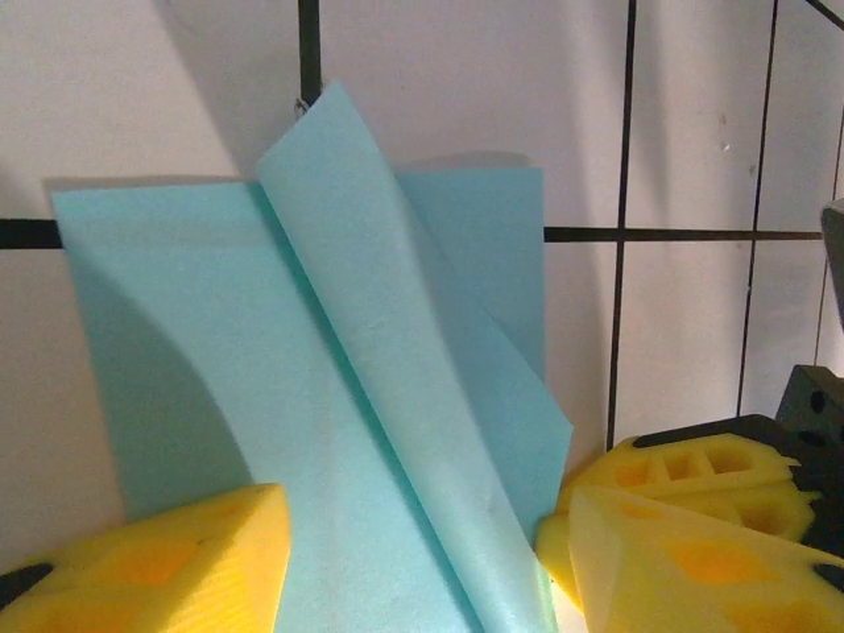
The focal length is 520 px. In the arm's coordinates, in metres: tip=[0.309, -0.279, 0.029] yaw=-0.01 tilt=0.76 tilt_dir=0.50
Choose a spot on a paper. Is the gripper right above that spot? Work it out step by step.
Paper: at (230, 385)
Where the gripper would land: (367, 474)
Gap right in the image ≈ -0.027 m
Gap up in the image ≈ 0.024 m
Image right, in the arm's axes = (cos(yaw), sin(yaw)) = (cos(-0.01), sin(-0.01)) = (1.000, -0.010)
Image up, in the arm's axes = (-sin(yaw), cos(yaw)) = (0.010, 1.000)
Move = gap right × image right + gap up × image up = -0.027 × (1.000, -0.010) + 0.024 × (0.010, 1.000) = (-0.027, 0.024) m
New position = tip + move = (0.309, -0.279) + (-0.027, 0.024) = (0.282, -0.255) m
Distance to move = √((-0.027)² + 0.024²) = 0.036 m
Lined up (within 0.02 m)? 0.036 ≥ 0.02, so no
